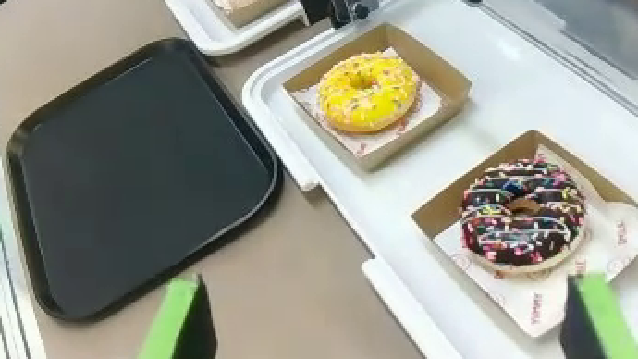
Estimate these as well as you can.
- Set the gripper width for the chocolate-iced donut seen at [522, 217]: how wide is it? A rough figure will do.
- 9 cm
